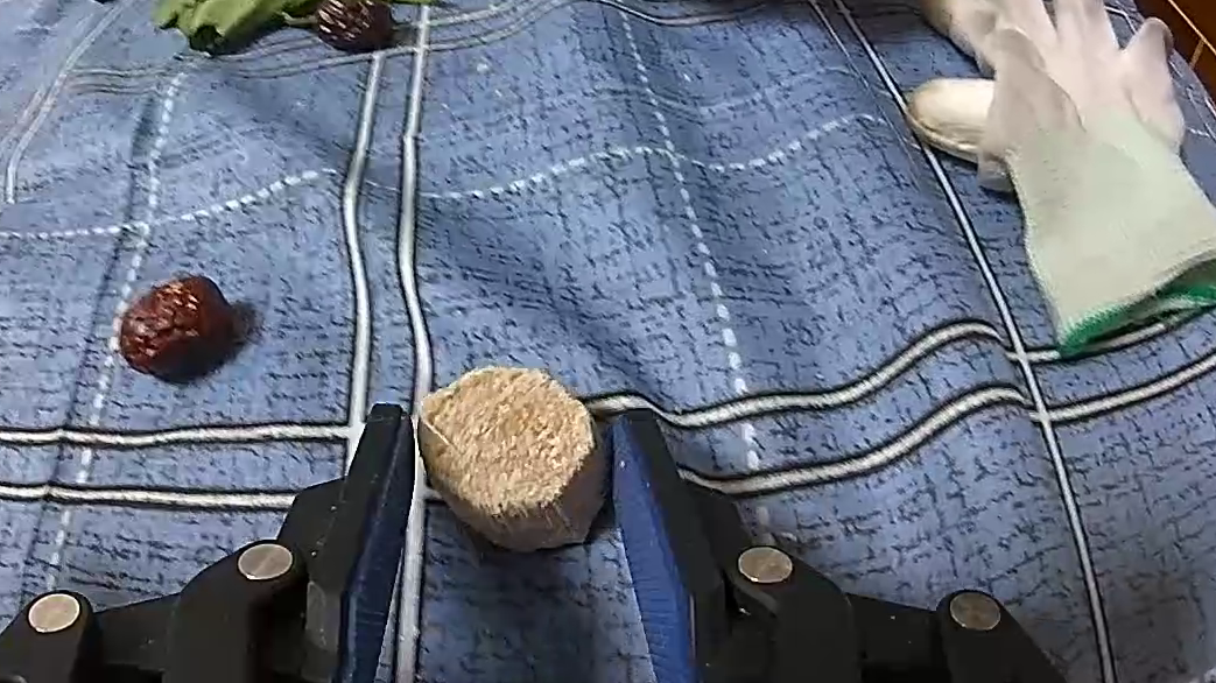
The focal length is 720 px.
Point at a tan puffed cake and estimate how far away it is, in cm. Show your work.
Position in the image: (513, 472)
Endpoints: (426, 467), (605, 450)
Size in the image = √((605 − 426)² + (467 − 450)²) = 180 px
Actual size ≈ 3.0 cm
Distance = focal length × actual size ÷ size in the image = 720 × 3.0 ÷ 180 = 12.0 cm
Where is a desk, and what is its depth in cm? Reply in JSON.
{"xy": [750, 195], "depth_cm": 17.1}
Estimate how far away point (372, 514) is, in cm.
8.9
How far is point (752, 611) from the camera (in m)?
0.071
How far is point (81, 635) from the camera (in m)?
0.061
